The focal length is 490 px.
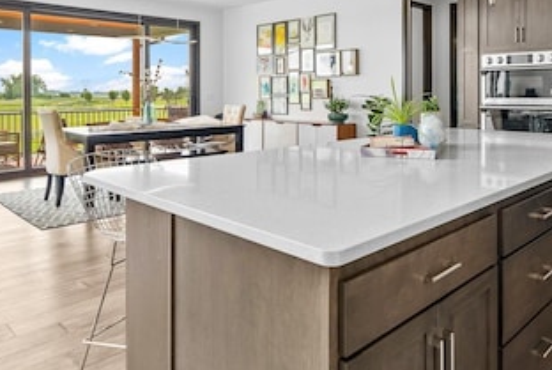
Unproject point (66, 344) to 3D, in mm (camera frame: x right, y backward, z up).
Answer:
(-948, -2522, -708)

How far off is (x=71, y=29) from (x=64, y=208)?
343 cm

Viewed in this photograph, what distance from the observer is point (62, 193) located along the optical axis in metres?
5.46

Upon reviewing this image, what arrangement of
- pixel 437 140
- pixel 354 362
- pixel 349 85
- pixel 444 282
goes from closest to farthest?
1. pixel 354 362
2. pixel 444 282
3. pixel 437 140
4. pixel 349 85

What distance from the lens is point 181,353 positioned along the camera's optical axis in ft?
4.63

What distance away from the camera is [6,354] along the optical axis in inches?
96.3

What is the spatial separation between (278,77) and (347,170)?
623 centimetres

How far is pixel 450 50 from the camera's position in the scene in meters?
6.36

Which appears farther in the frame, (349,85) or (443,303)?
(349,85)

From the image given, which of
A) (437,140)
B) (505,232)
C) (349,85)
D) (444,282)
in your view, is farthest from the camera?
(349,85)

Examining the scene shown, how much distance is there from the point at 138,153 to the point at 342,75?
114 inches

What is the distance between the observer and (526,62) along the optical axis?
4182mm

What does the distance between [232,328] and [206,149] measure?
5.02m

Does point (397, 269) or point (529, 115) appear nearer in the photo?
point (397, 269)

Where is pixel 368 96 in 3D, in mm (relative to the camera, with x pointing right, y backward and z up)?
(1270, -6421, 1206)

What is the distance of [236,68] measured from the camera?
8607 millimetres

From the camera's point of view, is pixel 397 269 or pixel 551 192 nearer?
pixel 397 269

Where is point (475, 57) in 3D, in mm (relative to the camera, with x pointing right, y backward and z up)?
(2017, -4634, 1284)

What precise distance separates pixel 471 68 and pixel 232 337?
4325 mm

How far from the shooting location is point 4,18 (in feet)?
22.1

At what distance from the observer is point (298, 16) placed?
727 cm

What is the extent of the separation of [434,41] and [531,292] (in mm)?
5396

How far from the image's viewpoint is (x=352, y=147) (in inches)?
96.5
